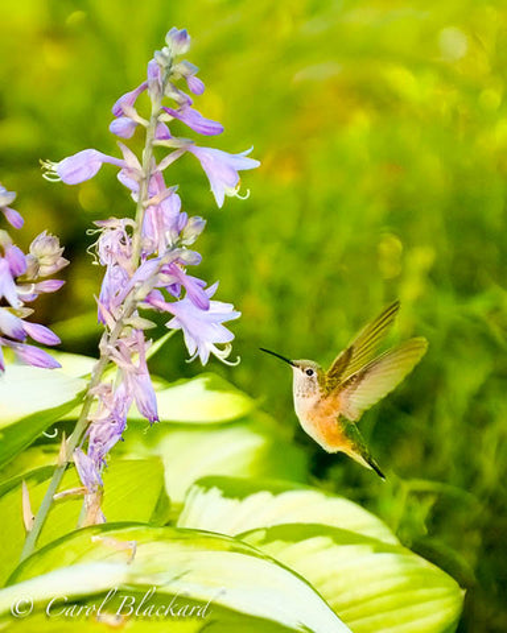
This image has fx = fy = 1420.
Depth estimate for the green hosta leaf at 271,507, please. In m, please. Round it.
0.76 m, roughly.
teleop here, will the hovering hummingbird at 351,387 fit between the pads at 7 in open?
Yep.
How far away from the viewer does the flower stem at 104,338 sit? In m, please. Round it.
Maybe 0.55 m.
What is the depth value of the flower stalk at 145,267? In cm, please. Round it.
The depth is 53 cm.
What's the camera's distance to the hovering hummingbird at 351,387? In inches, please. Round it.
Somewhere near 28 in.
